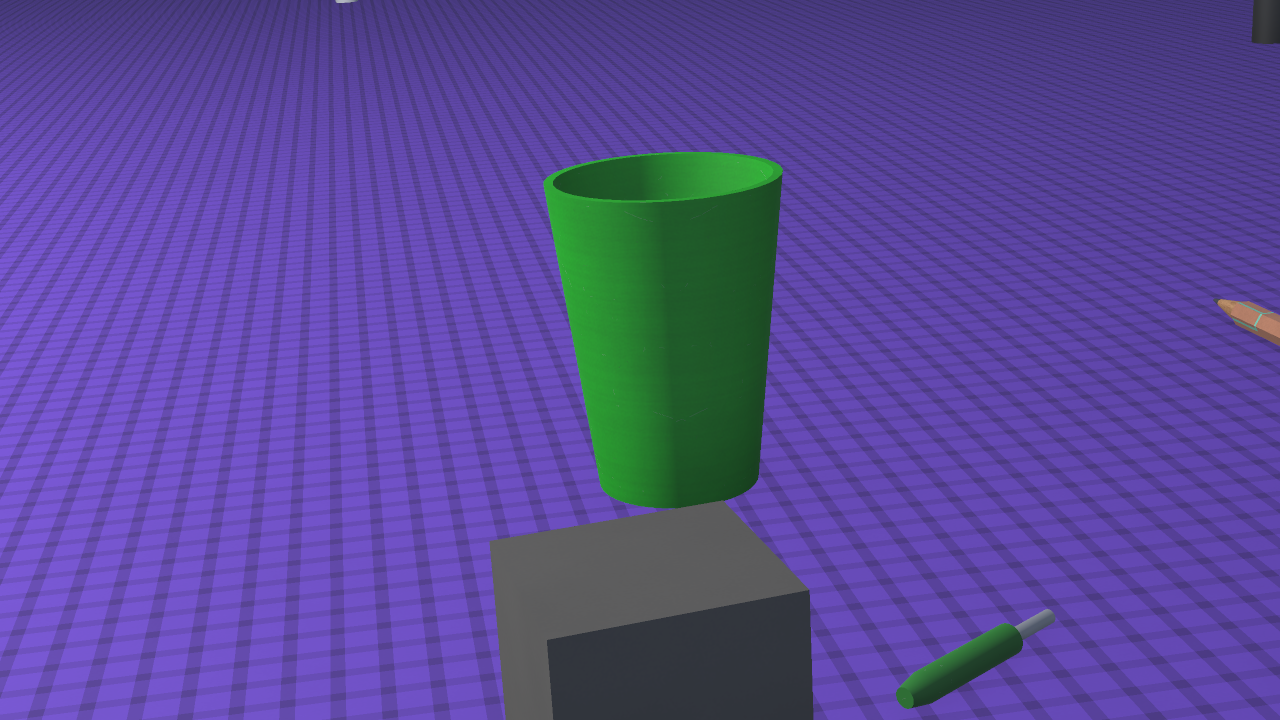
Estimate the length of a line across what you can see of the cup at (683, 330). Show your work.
Physical size ≈ 6.3 cm
Edge pixels: (571, 330), (769, 330)
Size in pixels = 769 − 571 = 198 px
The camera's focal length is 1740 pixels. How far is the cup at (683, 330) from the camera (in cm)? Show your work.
Distance from the camera = focal length × physical size ÷ size in pixels = 1740 × 6.3 ÷ 198 = 55.4 cm
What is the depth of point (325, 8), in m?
2.129
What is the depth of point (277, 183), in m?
1.105
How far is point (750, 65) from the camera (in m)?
1.472
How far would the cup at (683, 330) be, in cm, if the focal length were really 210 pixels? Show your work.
Distance from the camera = focal length × physical size ÷ size in pixels = 210 × 6.3 ÷ 198 = 6.7 cm
